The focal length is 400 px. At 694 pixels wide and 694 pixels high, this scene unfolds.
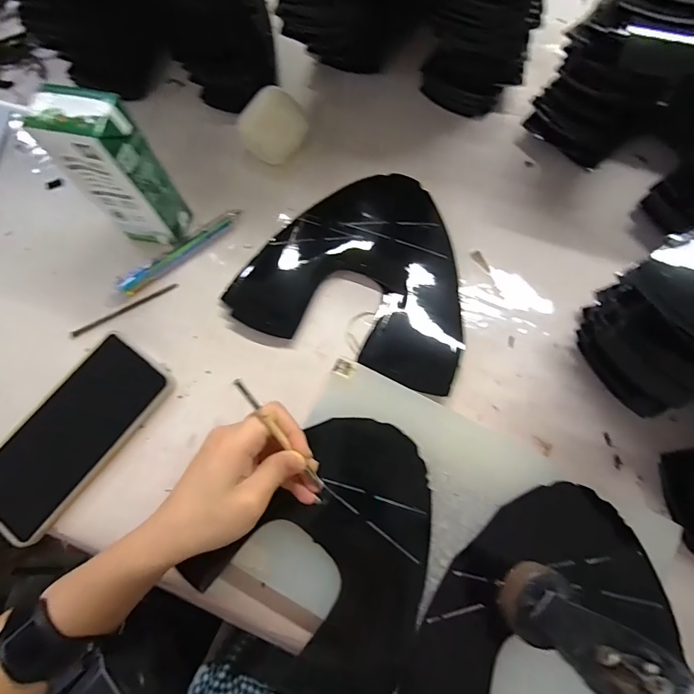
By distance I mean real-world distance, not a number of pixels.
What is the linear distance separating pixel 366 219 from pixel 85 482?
0.32 metres

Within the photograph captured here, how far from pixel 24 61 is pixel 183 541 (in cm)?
53.9

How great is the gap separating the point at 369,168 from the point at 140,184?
211 mm

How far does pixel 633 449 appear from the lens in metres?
0.32

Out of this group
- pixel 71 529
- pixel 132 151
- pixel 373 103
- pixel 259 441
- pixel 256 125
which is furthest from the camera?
pixel 373 103

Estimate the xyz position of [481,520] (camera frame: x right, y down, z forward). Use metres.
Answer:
(0.096, 0.124, 0.285)

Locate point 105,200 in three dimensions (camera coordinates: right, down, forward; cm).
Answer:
(-19.3, -11.8, 31.9)

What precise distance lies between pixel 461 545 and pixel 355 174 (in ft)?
1.11

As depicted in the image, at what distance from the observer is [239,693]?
32.7cm

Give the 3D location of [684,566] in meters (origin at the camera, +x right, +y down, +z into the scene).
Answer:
(0.243, 0.159, 0.290)

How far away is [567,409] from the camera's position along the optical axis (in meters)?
0.33

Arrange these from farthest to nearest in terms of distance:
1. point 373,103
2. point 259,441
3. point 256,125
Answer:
point 373,103 → point 256,125 → point 259,441

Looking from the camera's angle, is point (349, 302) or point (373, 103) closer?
point (349, 302)

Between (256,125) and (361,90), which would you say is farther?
(361,90)

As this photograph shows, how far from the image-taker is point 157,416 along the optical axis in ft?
1.08

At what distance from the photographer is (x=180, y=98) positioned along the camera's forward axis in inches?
16.83

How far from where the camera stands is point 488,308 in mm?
352

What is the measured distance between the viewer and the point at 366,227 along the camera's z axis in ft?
1.19

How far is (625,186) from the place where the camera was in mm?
377

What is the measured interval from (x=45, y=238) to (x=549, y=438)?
0.51 m

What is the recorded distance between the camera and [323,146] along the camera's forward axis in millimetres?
407

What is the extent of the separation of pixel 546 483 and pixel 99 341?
0.38 m

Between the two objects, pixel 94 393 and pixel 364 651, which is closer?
pixel 94 393
